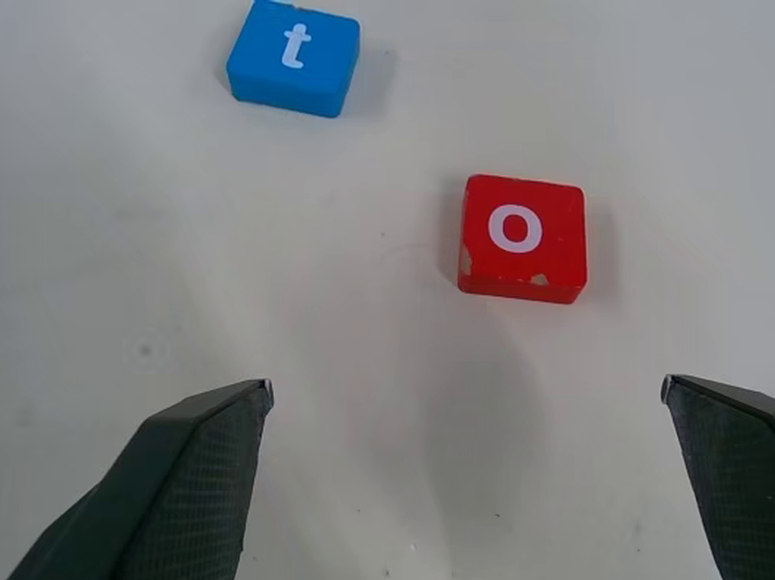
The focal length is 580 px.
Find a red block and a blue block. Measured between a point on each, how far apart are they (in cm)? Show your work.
Red block: at (524, 247), depth ≈ 14.8 cm
Blue block: at (293, 59), depth ≈ 16.1 cm
Difference across the image ≈ 8.4 cm
Depth difference = 16.1 - 14.8 = 1.3 cm
Straight-line distance = sqrt(difference across the image^2 + depth difference^2) = sqrt(8.4^2 + 1.3^2) = 8.5 cm
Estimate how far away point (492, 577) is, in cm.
13.4
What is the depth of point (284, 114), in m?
0.171
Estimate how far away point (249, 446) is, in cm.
9.3
